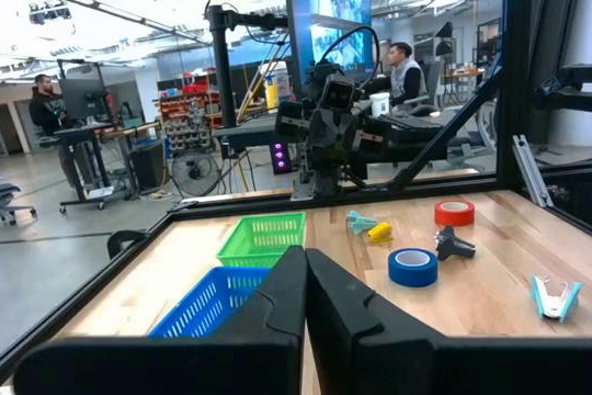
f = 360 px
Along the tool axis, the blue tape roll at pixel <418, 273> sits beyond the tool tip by 22.3 centimetres.
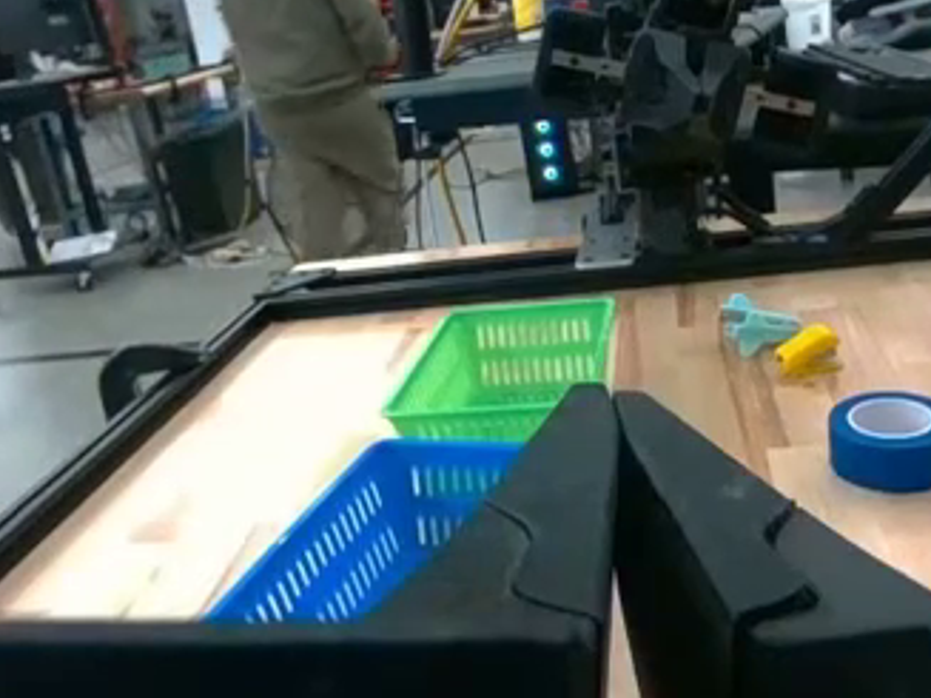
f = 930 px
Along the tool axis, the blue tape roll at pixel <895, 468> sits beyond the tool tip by 21.7 centimetres.
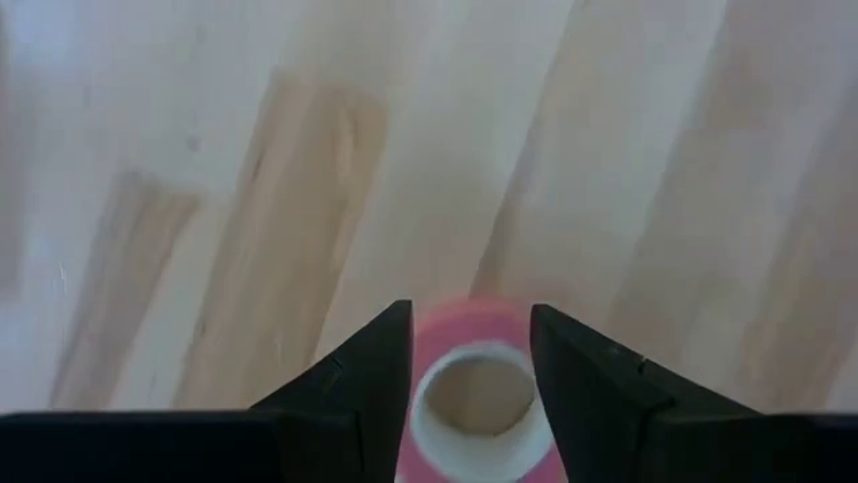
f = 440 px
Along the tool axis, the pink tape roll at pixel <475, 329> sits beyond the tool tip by 3.5 centimetres.
